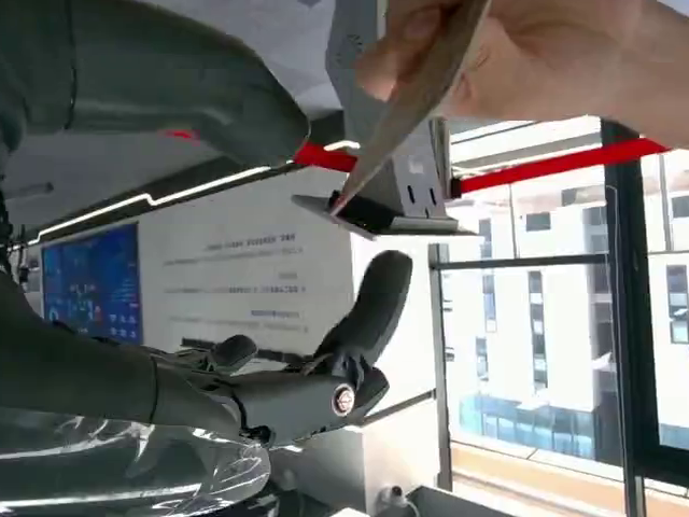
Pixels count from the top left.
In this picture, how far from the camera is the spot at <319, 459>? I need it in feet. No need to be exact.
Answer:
10
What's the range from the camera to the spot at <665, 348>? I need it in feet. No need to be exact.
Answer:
10
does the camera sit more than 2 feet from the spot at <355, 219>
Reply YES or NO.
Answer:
YES
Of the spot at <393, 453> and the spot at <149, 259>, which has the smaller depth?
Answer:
spot at <393, 453>
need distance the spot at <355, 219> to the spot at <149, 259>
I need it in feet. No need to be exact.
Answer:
14
